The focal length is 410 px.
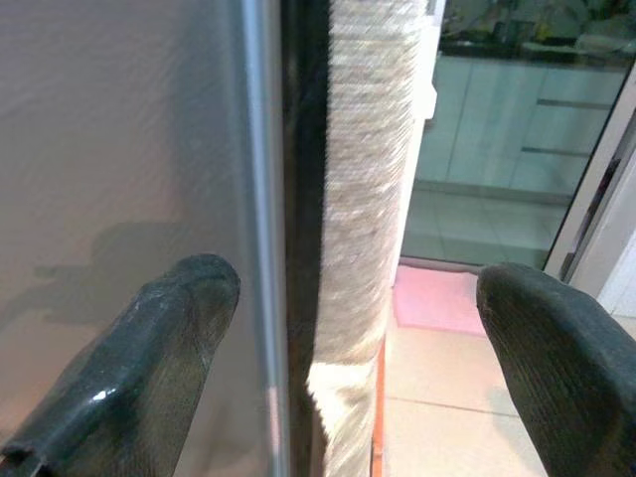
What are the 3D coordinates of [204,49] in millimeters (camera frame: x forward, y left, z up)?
(93, 28, 46)

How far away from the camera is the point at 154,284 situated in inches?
3.04

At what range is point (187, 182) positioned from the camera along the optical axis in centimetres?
11.4

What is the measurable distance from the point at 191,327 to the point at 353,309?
7.9 cm

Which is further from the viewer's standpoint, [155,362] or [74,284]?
[74,284]

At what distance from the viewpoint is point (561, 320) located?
70 millimetres

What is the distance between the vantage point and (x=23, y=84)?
0.336 ft

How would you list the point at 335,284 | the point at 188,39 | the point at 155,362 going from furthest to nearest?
1. the point at 335,284
2. the point at 188,39
3. the point at 155,362

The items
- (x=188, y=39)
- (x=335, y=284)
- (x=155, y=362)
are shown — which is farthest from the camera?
(x=335, y=284)

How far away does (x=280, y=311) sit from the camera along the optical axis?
135 mm

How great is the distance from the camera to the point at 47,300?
144 millimetres

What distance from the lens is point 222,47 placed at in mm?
92

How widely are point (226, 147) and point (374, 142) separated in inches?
1.59

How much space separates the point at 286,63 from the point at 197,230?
0.06 metres

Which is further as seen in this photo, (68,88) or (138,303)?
(68,88)

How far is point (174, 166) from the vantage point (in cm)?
11.2

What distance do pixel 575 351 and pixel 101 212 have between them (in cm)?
12.6

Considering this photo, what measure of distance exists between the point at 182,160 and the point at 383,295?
0.09m

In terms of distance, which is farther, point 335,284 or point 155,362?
point 335,284

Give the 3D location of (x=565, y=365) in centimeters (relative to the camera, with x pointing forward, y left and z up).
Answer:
(6.6, -4.0, -2.0)

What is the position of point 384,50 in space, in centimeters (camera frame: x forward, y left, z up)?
(9.7, -1.5, 4.7)

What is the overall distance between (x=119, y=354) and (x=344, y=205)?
7.3cm

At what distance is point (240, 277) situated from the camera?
129 mm
